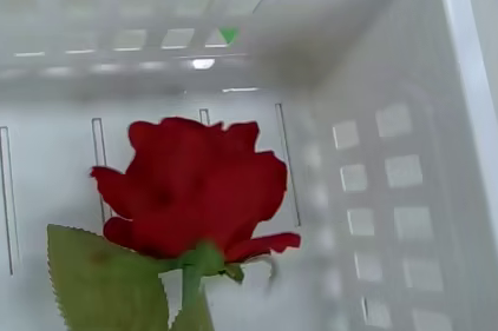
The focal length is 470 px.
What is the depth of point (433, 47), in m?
0.197
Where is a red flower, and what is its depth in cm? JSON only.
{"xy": [176, 185], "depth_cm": 19.8}
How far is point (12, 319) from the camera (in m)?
0.223
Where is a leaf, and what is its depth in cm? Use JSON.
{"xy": [119, 305], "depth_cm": 18.6}
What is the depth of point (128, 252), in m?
0.201
